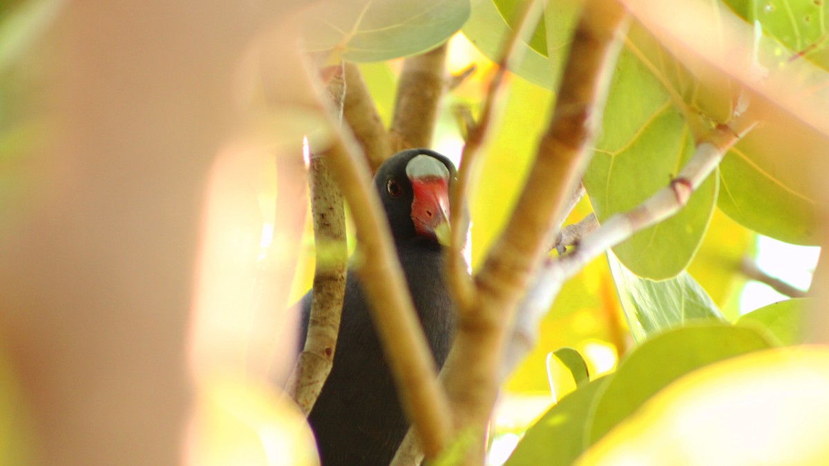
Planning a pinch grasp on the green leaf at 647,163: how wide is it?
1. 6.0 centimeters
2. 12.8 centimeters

1

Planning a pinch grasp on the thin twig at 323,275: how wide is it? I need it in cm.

1.2 centimeters

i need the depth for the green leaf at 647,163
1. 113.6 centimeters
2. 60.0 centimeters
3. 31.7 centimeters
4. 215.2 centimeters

2

